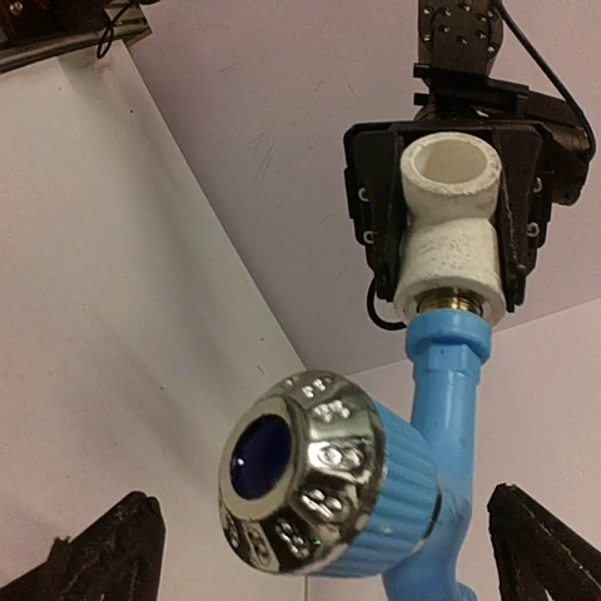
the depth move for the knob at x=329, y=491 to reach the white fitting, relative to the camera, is farther
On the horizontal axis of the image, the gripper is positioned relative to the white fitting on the left.
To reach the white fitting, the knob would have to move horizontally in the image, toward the right.
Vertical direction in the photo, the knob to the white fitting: up.
